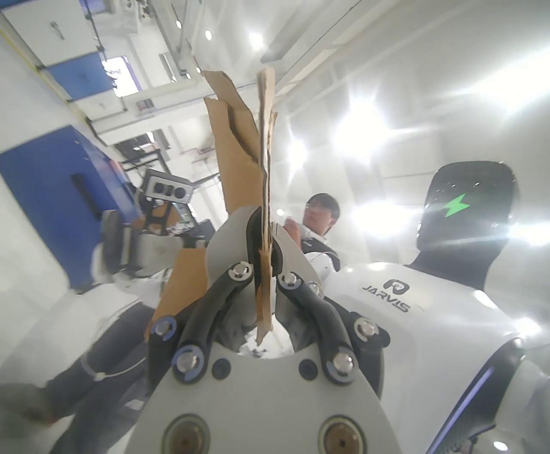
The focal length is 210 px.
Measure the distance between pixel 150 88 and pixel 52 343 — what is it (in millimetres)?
6404

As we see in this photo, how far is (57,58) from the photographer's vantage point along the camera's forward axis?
2.991m

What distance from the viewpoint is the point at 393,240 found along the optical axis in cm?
520.6

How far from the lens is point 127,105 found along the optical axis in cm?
522.9

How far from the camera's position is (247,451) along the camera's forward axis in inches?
1.73

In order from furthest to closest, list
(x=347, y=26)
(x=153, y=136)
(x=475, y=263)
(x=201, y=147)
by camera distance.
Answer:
(x=201, y=147)
(x=153, y=136)
(x=347, y=26)
(x=475, y=263)

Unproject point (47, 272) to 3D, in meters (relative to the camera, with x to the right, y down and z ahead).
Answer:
(-0.499, 0.103, 0.433)

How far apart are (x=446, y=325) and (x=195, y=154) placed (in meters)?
8.293

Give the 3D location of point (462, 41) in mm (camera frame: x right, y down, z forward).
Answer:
(3156, -2993, 2891)

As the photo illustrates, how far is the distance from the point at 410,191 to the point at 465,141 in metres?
1.401

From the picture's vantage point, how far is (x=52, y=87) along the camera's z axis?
3.472 m

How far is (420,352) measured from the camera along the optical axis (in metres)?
0.239

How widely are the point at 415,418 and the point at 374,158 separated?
5.703 m

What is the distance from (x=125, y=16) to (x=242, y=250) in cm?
731.1

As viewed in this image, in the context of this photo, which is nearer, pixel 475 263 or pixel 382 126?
pixel 475 263

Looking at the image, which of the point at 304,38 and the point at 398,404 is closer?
the point at 398,404

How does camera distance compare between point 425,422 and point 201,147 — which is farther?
point 201,147

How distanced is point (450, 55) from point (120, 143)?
8136mm

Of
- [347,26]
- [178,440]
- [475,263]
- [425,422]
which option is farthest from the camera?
[347,26]

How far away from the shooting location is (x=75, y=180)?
1.744ft

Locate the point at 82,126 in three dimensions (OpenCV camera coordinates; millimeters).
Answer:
(-4343, -2354, 4537)

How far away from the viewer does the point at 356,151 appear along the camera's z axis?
206.43 inches

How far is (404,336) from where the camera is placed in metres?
0.258
